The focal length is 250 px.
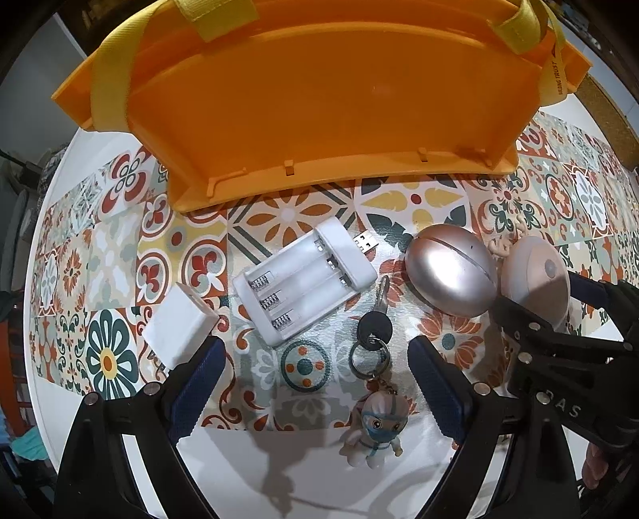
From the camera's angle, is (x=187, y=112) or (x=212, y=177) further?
(x=212, y=177)

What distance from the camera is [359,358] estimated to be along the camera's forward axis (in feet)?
0.46

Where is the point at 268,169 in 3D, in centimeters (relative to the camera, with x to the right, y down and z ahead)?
(-3.3, -7.0, 15.7)

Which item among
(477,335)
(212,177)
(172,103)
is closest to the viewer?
(172,103)

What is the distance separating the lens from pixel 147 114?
77mm

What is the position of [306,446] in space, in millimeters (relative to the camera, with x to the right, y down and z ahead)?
(-7, 112, 129)

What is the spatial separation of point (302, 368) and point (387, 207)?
120mm

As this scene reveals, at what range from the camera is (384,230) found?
0.16 metres

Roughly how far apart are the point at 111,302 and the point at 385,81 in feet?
0.86

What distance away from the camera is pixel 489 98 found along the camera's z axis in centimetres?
8.7

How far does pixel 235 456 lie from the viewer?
0.425 feet

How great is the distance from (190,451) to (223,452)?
0.102 ft

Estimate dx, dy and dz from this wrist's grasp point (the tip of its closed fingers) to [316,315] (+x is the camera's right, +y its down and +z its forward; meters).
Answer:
(0.000, -0.009, 0.012)

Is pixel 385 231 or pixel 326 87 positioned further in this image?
pixel 385 231

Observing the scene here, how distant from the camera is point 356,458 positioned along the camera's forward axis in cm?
11.2

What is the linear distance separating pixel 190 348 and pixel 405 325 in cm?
13.6

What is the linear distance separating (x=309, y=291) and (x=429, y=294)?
70mm

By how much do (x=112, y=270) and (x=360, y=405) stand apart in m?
0.24

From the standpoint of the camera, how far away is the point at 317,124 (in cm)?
12.1

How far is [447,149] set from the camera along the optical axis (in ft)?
0.48

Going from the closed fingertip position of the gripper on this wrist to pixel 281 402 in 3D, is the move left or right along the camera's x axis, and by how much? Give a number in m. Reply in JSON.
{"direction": "left", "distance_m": 0.022}

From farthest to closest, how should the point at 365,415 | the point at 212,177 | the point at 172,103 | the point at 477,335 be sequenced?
1. the point at 212,177
2. the point at 477,335
3. the point at 365,415
4. the point at 172,103

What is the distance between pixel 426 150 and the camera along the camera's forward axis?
14.9 centimetres

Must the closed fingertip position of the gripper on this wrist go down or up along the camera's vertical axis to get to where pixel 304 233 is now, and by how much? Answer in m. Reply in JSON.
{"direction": "up", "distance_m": 0.060}

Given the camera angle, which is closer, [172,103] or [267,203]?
[172,103]

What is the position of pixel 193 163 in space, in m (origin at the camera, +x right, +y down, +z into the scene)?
(-0.079, -0.070, 0.133)

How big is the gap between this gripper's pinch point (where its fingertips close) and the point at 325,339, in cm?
1.6
